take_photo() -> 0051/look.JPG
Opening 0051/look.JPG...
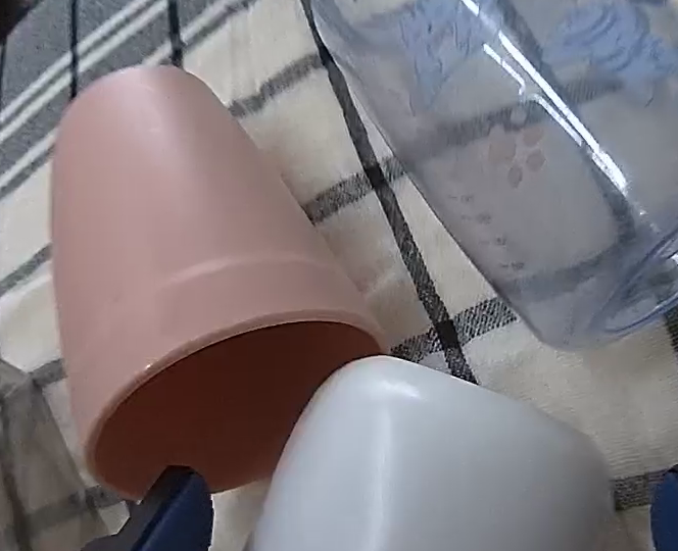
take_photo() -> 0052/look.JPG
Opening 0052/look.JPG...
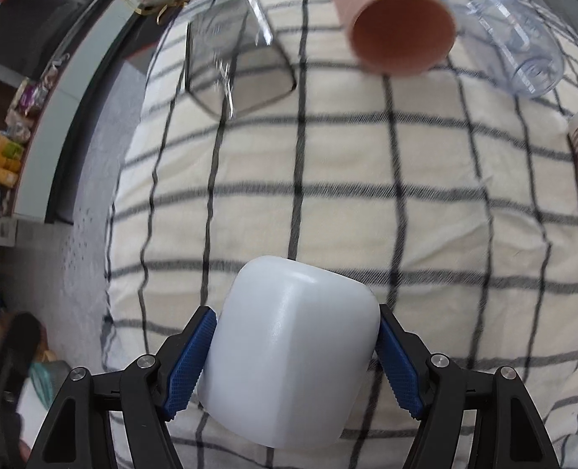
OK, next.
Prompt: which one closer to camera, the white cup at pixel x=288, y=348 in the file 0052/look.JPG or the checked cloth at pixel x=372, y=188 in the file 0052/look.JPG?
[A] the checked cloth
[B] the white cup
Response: [B] the white cup

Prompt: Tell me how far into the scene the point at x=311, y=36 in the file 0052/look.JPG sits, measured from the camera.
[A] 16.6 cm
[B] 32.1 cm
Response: [A] 16.6 cm

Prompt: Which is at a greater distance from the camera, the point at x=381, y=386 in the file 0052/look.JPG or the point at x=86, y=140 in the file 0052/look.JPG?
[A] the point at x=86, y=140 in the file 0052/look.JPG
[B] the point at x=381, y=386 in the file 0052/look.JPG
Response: [A] the point at x=86, y=140 in the file 0052/look.JPG

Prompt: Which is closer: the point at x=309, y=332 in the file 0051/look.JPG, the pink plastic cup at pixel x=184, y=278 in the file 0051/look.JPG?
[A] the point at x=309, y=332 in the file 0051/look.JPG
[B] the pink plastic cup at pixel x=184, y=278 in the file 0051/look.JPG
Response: [B] the pink plastic cup at pixel x=184, y=278 in the file 0051/look.JPG

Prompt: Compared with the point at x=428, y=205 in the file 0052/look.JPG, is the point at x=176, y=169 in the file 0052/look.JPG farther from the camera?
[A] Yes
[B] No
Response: [A] Yes

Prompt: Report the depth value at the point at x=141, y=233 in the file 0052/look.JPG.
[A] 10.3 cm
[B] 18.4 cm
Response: [B] 18.4 cm

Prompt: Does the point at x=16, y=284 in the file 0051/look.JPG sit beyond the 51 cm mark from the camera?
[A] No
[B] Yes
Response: [A] No

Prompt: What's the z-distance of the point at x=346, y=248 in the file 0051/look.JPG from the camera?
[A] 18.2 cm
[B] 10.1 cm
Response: [A] 18.2 cm

